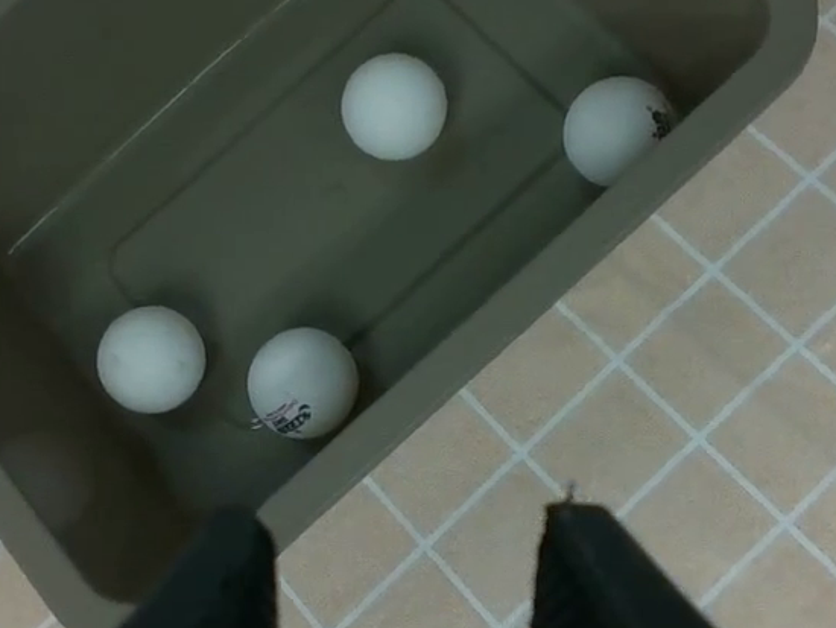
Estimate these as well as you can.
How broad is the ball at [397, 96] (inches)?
My estimate is 1.6 inches.
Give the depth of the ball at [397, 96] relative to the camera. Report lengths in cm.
The ball at [397, 96] sits about 50.9 centimeters away.
